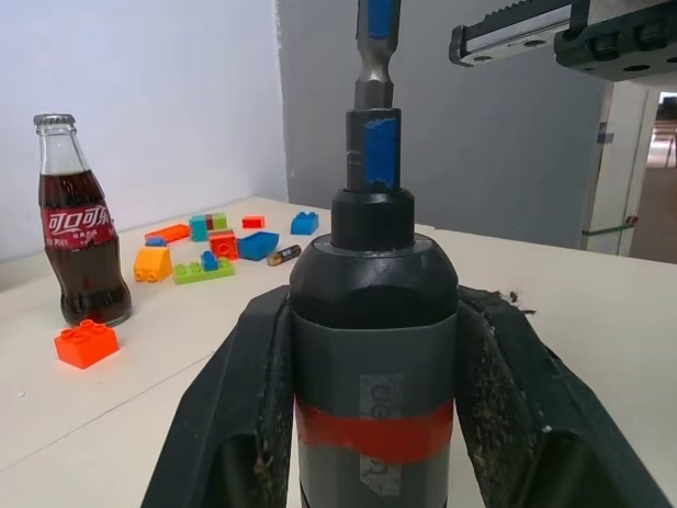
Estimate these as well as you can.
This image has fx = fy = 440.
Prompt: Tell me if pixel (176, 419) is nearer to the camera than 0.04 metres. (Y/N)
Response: N

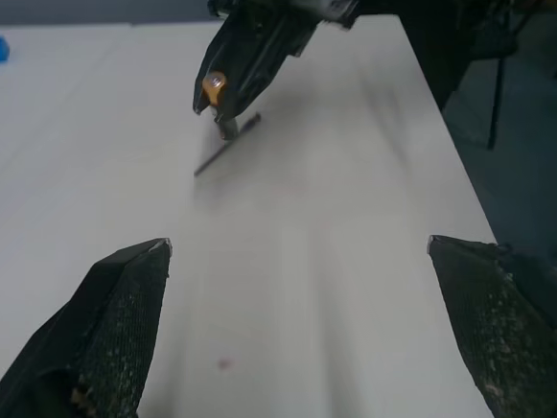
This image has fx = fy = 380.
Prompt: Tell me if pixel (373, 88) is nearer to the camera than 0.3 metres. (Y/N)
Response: N

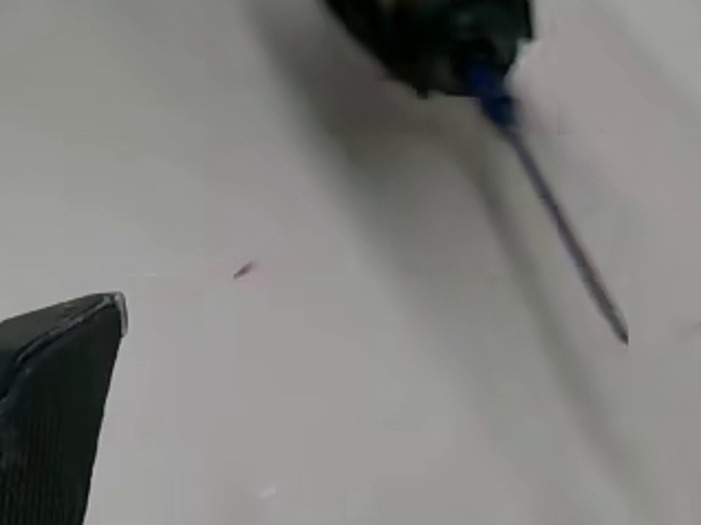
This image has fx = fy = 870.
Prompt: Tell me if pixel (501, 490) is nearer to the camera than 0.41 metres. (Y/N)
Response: Y

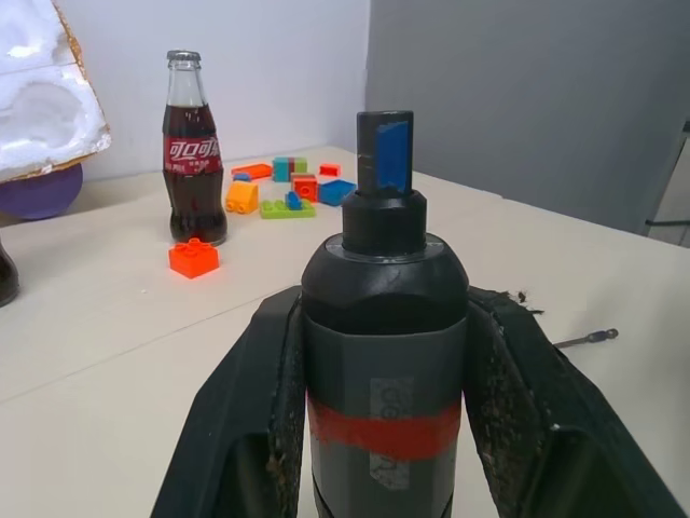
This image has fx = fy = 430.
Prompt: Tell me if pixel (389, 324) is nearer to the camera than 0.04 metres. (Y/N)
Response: N

